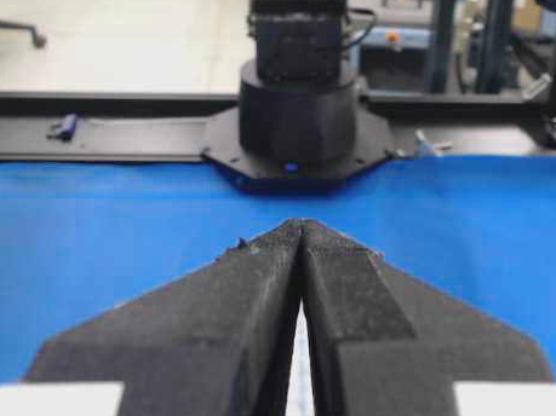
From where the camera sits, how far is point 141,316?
0.07 m

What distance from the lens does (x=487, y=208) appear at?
0.75 metres

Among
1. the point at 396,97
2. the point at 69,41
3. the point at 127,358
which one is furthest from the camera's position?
the point at 69,41

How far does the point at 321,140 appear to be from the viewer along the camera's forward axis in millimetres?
764

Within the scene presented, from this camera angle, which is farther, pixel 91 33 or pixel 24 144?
pixel 91 33

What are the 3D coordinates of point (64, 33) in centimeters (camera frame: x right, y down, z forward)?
(-95.7, -78.6, 348.2)

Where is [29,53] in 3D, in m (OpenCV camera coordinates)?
(-1.042, -0.648, 3.257)

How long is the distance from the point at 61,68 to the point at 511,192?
8.594ft

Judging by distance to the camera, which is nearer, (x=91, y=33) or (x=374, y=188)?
(x=374, y=188)

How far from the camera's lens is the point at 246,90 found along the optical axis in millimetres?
766

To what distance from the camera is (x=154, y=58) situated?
124.58 inches

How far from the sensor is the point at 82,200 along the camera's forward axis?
0.76m

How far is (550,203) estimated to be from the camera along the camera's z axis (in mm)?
750

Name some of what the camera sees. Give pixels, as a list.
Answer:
- towel (301, 411)

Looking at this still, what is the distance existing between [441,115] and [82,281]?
2.741 ft

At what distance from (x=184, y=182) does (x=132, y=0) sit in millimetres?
3357

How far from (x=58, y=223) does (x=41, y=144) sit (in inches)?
6.74

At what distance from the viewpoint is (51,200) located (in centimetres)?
76.4
